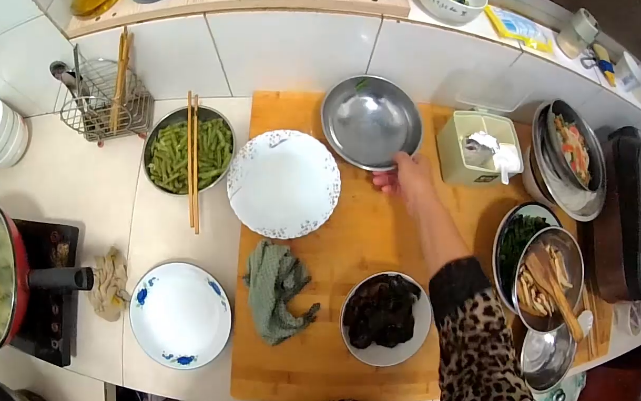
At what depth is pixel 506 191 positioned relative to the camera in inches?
23.62

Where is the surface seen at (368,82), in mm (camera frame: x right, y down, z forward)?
(88, -203, 534)

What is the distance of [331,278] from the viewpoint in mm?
522

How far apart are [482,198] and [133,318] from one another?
2.280 feet

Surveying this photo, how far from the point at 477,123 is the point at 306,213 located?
352mm

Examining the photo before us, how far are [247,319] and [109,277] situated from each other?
274 millimetres

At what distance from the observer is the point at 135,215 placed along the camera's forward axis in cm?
54.2

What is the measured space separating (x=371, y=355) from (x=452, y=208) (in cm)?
30.4

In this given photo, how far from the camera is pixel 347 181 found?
57.0 cm

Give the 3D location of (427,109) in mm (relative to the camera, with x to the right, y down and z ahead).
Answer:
(213, -178, 595)

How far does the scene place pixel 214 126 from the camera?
0.54 meters

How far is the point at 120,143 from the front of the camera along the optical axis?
573 millimetres

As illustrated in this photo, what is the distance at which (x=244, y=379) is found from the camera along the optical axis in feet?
1.53

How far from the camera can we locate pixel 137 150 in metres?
0.57

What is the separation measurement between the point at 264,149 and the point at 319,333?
32.6 centimetres

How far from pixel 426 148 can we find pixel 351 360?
1.325ft

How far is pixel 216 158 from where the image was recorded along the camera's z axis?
20.95 inches

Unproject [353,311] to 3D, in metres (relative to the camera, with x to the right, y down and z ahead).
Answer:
(0.053, 0.166, 0.470)
